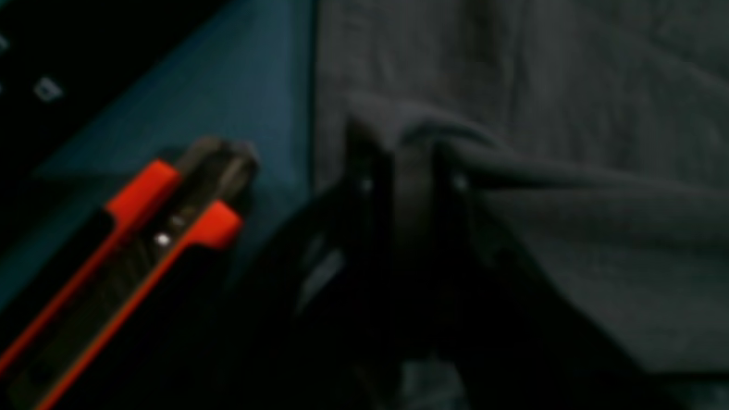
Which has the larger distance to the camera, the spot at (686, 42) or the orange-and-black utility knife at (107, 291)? the spot at (686, 42)
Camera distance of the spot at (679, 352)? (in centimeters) approximately 13.4 cm
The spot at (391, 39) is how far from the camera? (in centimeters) approximately 15.1 cm
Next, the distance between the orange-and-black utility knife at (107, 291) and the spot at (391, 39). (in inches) approximately 4.0 in
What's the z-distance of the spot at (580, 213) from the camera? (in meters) approximately 0.137 m
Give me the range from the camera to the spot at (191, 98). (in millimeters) approximately 155 mm
